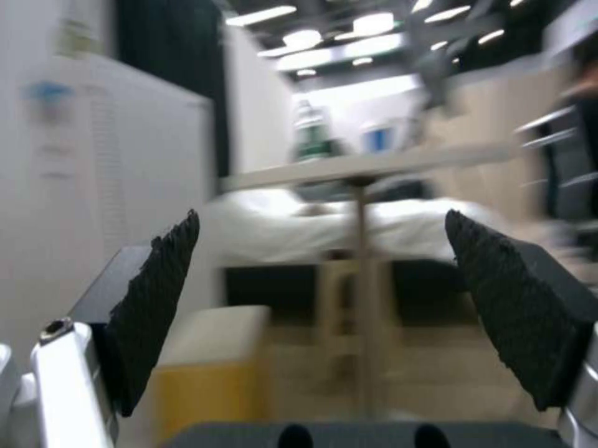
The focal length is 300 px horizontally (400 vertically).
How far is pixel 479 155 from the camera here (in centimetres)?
69.6
